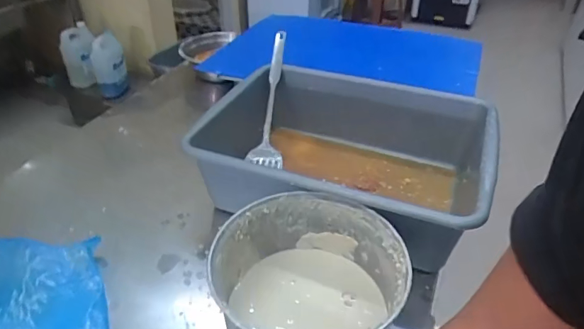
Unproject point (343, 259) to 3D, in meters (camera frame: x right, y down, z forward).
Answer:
(0.076, 0.141, 0.637)

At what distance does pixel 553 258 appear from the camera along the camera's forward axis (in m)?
0.252

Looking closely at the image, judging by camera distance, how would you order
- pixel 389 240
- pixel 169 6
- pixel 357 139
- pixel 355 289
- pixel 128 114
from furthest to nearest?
pixel 169 6 > pixel 128 114 > pixel 357 139 > pixel 355 289 > pixel 389 240

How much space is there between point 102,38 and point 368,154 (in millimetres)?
1838

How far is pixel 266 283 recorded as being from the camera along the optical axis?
23.51 inches

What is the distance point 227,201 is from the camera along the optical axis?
28.09 inches

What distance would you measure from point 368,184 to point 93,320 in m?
0.485

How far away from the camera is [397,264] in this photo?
513 millimetres

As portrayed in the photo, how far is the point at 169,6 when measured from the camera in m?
2.104

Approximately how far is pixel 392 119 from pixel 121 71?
71.59 inches

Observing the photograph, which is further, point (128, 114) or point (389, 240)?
point (128, 114)

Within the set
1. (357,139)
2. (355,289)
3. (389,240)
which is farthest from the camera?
(357,139)

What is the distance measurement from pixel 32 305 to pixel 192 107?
2.395ft

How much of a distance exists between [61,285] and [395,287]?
438 mm

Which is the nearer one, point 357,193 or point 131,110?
point 357,193

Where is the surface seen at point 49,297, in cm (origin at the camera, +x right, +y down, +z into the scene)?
(-32.0, 17.5, 56.9)

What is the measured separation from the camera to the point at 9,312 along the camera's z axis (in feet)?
1.803

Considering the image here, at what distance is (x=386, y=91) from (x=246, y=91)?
25.8cm

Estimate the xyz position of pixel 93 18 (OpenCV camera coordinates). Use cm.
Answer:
(-109.5, -80.2, 237.5)

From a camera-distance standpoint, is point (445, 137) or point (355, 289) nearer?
point (355, 289)

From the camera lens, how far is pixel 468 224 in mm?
531

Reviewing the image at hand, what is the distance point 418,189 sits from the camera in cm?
78.5

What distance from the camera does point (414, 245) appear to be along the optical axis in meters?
0.642
